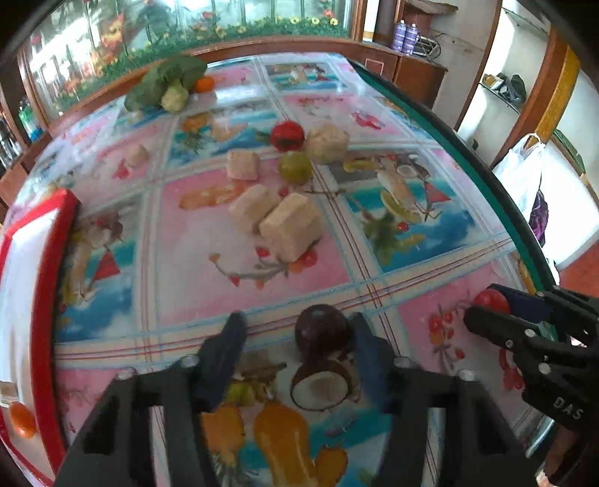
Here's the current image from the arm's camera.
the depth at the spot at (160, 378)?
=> about 7 cm
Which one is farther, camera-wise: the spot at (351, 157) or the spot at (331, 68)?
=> the spot at (331, 68)
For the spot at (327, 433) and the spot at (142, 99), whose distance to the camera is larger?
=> the spot at (142, 99)
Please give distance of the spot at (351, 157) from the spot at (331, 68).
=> about 29 cm
